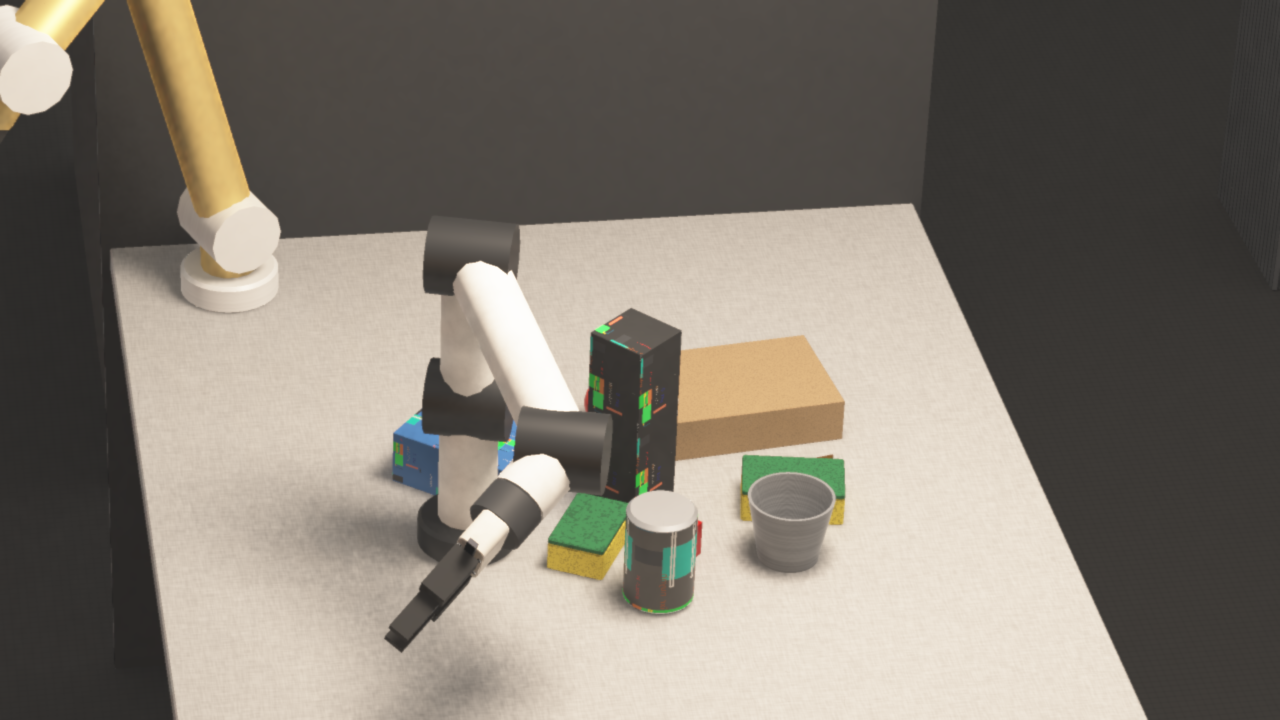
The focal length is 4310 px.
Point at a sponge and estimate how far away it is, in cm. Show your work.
Location: (588, 536)
Edge pixels: (554, 528), (623, 543)
Span in pixels = sqrt((623 - 554)^2 + (543 - 528)^2) = 71 px
Real span: about 7.5 cm
Distance = focal length * real span / span in pixels = 4310 * 7.5 / 71 = 455.3 cm
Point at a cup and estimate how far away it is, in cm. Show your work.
Location: (790, 519)
Edge pixels: (792, 472), (792, 572)
Span in pixels = 572 - 472 = 100 px
Real span: about 10.9 cm
Distance = focal length * real span / span in pixels = 4310 * 10.9 / 100 = 469.8 cm
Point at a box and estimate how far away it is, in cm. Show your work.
Location: (755, 398)
Edge pixels: (678, 405), (835, 386)
Span in pixels = sqrt((835 - 678)^2 + (405 - 386)^2) = 158 px
Real span: about 17.9 cm
Distance = focal length * real span / span in pixels = 4310 * 17.9 / 158 = 488.3 cm
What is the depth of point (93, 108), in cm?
567.0
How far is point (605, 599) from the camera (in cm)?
446.8
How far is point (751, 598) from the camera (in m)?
4.48
